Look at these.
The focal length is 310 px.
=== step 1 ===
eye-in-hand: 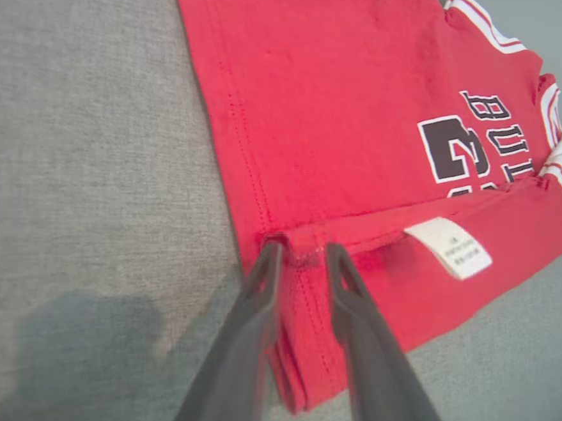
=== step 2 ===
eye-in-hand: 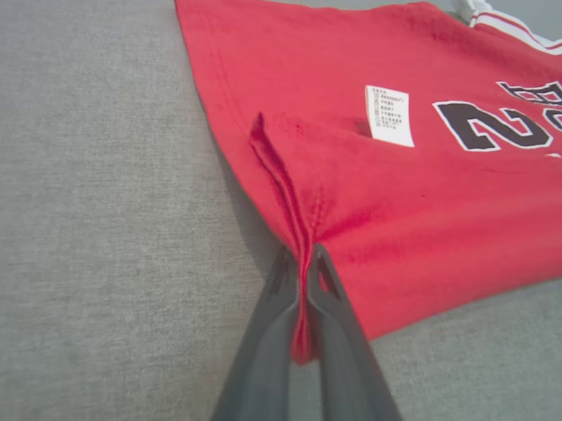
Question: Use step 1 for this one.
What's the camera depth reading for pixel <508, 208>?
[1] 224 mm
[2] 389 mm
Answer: 1

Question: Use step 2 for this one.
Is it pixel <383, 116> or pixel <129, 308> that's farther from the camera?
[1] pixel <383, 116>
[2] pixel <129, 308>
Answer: 1

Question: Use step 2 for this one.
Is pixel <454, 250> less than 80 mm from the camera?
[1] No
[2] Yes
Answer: 1

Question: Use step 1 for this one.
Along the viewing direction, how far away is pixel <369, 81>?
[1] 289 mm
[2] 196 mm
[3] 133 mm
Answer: 2

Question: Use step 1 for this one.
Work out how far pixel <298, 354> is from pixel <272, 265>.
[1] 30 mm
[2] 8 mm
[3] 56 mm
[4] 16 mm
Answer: 3

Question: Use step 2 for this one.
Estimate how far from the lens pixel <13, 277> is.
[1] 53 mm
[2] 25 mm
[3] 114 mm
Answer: 3

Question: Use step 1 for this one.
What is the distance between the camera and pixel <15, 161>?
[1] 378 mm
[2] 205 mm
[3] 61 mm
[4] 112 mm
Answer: 4

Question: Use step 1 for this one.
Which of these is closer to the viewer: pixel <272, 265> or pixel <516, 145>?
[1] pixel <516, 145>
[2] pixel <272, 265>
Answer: 2

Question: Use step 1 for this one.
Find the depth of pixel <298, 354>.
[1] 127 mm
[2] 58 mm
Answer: 1

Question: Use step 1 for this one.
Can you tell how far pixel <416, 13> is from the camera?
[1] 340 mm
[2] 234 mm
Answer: 2

